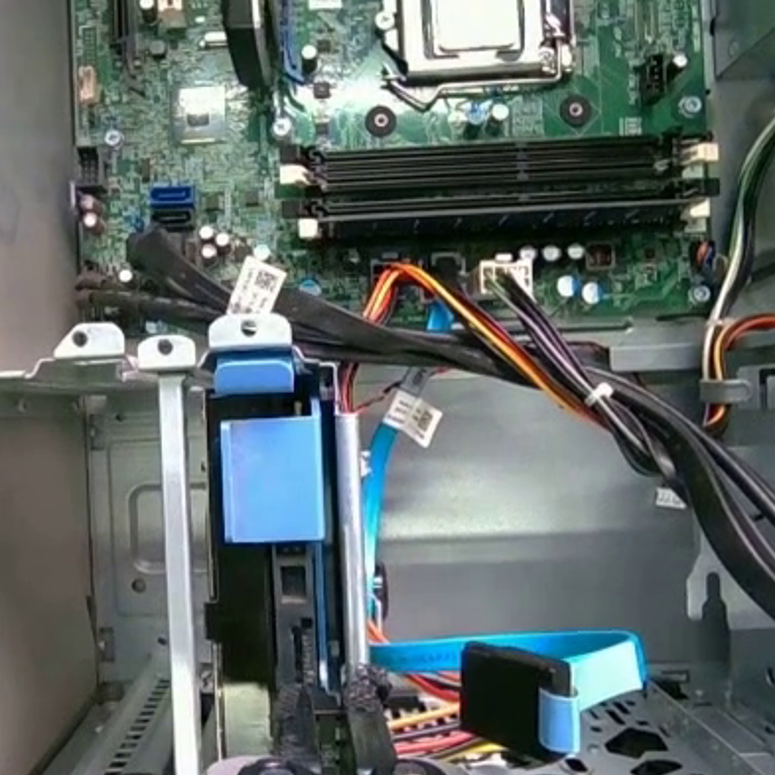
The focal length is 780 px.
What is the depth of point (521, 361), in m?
0.249
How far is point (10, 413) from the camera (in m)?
0.237
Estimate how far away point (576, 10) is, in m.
0.300
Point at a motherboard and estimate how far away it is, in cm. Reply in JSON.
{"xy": [326, 105], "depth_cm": 30.5}
